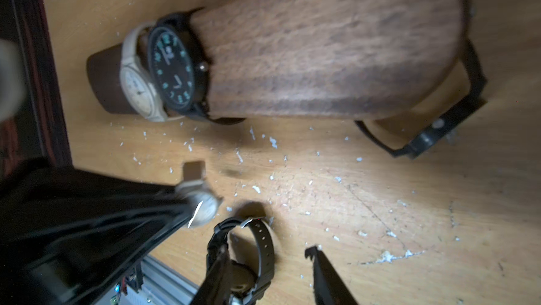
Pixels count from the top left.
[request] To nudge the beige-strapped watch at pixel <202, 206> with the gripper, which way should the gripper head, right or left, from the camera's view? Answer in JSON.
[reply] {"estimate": "left"}
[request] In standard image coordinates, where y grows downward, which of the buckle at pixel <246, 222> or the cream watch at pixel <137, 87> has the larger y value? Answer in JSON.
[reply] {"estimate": "the buckle"}
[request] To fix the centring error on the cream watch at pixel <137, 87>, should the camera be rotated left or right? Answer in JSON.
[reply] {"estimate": "left"}
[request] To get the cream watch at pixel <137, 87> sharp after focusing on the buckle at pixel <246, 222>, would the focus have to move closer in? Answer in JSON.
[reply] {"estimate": "yes"}
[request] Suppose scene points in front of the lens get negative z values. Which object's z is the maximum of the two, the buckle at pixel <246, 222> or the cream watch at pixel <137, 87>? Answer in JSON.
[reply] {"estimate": "the cream watch"}
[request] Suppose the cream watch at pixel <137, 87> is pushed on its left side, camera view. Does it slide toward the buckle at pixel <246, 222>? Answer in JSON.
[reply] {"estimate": "yes"}
